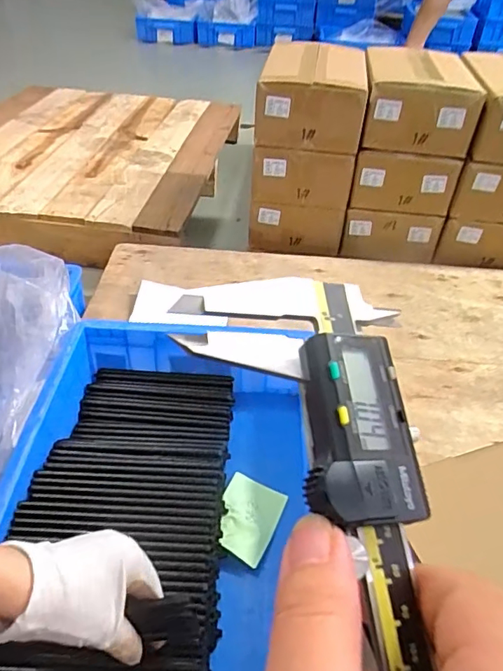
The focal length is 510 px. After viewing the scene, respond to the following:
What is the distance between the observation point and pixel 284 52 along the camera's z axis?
101.0 centimetres

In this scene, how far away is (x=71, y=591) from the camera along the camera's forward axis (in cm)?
30.7

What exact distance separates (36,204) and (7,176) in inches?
7.52

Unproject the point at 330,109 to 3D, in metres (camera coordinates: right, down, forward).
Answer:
(0.134, -0.384, 0.861)

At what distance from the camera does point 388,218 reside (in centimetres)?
97.9

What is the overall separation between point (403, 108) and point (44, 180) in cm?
84.7

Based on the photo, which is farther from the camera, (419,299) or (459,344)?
(419,299)

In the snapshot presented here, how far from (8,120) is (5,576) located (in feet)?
5.53

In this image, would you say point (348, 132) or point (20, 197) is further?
point (20, 197)

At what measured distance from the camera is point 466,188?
3.016 feet

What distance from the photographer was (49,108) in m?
1.65

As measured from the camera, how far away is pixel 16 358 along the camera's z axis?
0.52 metres

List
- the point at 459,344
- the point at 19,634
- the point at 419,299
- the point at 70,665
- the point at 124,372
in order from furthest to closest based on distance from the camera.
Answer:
the point at 419,299 > the point at 459,344 > the point at 124,372 > the point at 70,665 > the point at 19,634

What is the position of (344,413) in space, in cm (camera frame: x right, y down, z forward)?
(2.6, 2.2, 14.3)

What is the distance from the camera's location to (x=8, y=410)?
51.4cm

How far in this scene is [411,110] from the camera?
853 mm

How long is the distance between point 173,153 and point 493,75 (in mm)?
800

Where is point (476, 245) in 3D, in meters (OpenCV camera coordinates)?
(0.438, -0.175, 0.986)

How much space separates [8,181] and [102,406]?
2.831 feet

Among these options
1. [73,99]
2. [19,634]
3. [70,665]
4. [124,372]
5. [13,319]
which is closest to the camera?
[19,634]

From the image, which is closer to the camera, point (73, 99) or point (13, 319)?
point (13, 319)

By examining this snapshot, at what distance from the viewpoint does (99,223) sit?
109.6 centimetres

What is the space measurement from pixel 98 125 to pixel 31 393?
4.153 feet
